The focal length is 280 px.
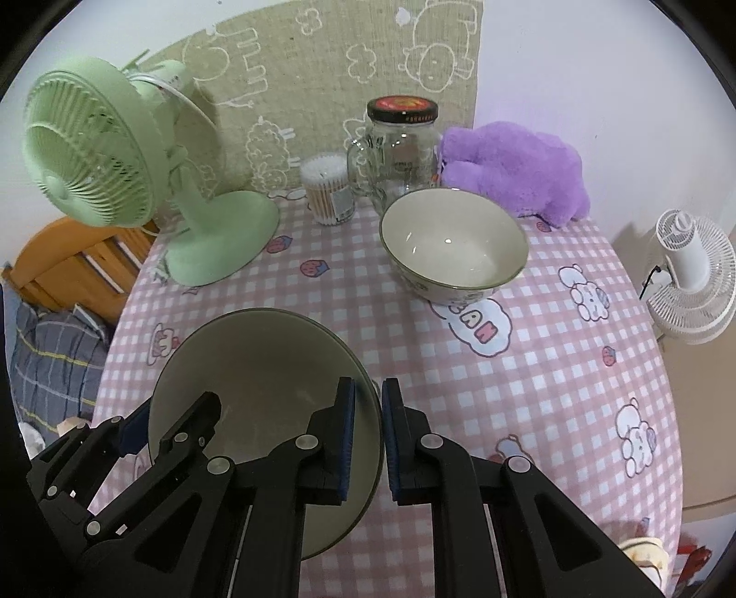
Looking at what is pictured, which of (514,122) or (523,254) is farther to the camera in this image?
(514,122)

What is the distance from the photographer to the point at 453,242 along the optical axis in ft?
0.854

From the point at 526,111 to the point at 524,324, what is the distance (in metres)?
0.303

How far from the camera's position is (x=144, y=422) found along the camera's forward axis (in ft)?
0.363

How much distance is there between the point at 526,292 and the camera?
0.860 ft

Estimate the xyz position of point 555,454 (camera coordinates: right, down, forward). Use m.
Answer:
(0.160, 0.117, 0.178)

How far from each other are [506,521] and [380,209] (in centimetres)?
32.7

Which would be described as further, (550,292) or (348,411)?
(550,292)

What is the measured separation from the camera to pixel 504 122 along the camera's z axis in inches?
10.74

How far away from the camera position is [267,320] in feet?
0.460

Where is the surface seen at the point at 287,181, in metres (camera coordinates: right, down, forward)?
(-0.119, -0.204, 0.386)

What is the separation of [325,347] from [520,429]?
0.177 meters

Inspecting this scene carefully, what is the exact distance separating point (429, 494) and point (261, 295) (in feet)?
0.868

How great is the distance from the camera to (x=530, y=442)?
188 mm

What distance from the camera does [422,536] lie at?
0.524 ft

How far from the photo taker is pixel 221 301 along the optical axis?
28.6 centimetres

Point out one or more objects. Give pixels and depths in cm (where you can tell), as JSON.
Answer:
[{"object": "smaller cream bowl", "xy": [453, 244], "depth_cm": 26.1}, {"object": "beige woven cloth", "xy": [321, 92], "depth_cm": 27.0}, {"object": "white fan", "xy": [690, 276]}]

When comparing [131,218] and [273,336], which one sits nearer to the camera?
[273,336]
